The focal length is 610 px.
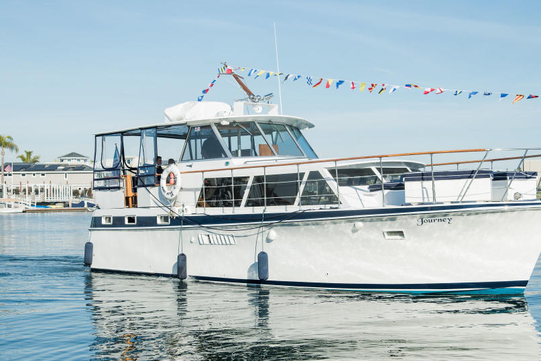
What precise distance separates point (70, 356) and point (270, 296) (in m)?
5.24

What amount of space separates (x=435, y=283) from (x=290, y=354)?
487 centimetres

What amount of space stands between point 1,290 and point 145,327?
6679 mm

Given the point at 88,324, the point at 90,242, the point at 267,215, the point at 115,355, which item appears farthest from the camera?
the point at 90,242

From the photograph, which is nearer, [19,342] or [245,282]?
[19,342]

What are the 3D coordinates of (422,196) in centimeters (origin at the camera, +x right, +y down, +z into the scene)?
(310, 34, 1242)

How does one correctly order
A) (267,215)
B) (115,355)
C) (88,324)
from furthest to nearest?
(267,215) → (88,324) → (115,355)

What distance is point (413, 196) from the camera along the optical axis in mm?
12457

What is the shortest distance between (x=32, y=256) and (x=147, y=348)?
1722cm

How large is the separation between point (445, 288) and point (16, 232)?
36.5 metres

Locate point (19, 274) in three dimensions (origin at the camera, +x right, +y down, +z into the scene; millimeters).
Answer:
(-7796, 2926, 18899)

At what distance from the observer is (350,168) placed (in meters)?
13.6

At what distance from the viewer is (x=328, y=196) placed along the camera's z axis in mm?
13412

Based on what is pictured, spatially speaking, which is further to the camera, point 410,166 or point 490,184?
point 410,166

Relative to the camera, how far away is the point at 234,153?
15586 millimetres

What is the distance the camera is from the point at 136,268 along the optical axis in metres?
16.9

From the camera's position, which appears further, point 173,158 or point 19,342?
point 173,158

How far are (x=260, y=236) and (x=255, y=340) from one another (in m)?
4.54

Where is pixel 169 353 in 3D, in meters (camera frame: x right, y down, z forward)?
(-1.49, 2.56, 8.91)

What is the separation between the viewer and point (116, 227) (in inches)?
678

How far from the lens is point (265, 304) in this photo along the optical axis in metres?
12.5

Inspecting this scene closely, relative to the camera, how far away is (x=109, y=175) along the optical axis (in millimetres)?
17915

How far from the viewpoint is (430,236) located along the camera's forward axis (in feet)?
39.8
